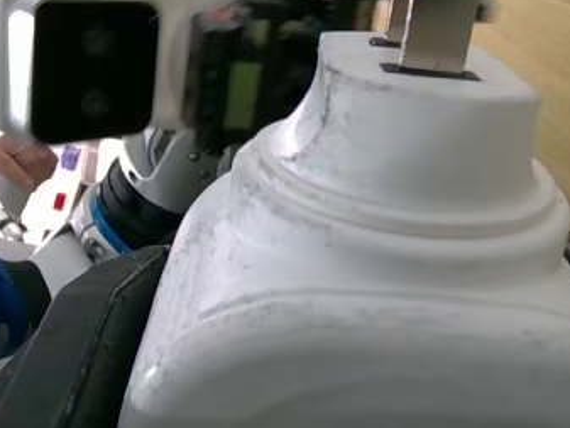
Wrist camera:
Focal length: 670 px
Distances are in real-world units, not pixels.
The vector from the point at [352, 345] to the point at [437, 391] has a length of 9 mm.
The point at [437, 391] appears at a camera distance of 61 mm.
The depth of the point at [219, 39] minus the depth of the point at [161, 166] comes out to -117 mm.
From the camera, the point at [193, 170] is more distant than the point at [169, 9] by 123 mm.
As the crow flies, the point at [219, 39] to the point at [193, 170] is 124 mm.
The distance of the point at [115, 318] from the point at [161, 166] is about 233 mm.
